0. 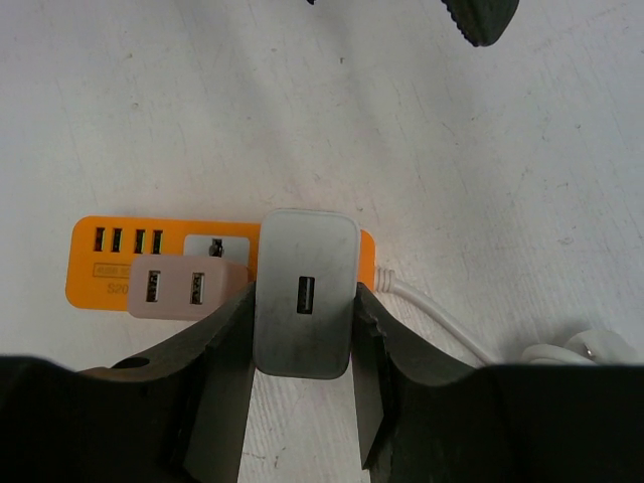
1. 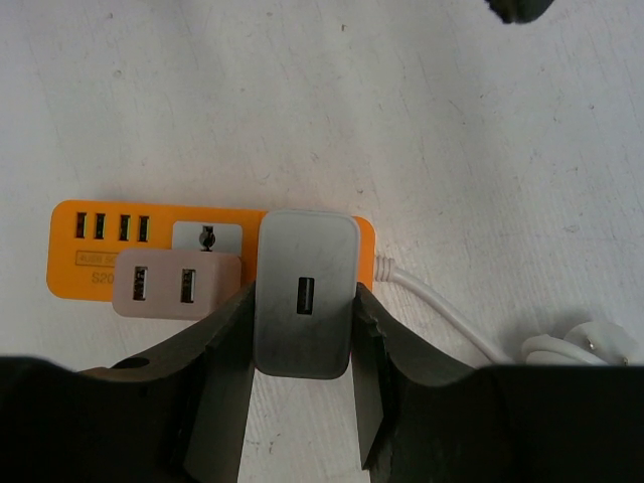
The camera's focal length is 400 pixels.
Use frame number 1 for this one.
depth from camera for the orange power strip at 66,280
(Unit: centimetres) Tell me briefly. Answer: 18.9cm, roughly.
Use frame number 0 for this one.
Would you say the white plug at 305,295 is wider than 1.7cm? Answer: yes
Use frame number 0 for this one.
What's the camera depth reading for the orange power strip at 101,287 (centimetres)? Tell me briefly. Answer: Close to 20.1cm.
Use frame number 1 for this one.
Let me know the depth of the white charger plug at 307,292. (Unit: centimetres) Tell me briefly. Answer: I'd say 12.3cm.
